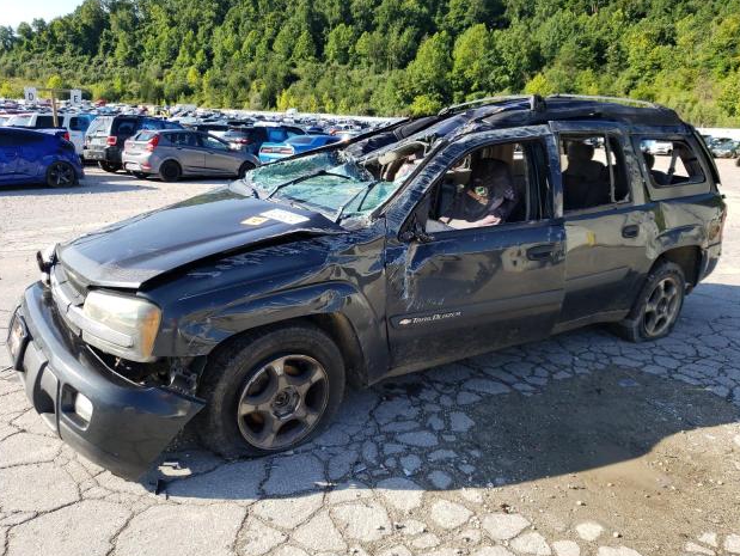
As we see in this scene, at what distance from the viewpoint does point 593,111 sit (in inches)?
165

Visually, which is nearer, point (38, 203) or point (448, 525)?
point (448, 525)

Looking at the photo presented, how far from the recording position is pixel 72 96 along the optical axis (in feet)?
180

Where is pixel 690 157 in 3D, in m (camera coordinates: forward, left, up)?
(4.84, -2.64, 1.00)

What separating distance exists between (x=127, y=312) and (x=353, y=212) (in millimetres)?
1304

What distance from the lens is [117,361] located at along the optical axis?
108 inches

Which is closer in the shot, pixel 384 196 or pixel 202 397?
pixel 202 397

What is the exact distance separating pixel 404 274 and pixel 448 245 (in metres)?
0.34

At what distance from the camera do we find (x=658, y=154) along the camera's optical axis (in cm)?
447

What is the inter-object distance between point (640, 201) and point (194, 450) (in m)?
3.45

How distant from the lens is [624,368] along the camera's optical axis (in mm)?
4336

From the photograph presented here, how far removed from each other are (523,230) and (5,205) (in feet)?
33.7

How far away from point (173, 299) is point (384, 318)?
1.11 meters

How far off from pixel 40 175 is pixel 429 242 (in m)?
12.2

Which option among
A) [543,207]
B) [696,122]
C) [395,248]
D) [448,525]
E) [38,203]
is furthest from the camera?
[696,122]

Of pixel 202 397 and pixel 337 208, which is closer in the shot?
pixel 202 397

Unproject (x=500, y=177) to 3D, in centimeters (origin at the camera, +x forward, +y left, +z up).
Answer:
(391, -87, 67)

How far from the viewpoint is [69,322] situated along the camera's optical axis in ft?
9.15

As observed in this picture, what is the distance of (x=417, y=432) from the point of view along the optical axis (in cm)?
334

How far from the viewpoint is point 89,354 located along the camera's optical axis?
8.88 feet

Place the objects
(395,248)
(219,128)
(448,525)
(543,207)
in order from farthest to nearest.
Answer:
(219,128), (543,207), (395,248), (448,525)

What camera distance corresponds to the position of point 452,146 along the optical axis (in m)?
3.40

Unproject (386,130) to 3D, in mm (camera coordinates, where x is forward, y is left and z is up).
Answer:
(4297, -123, 1079)
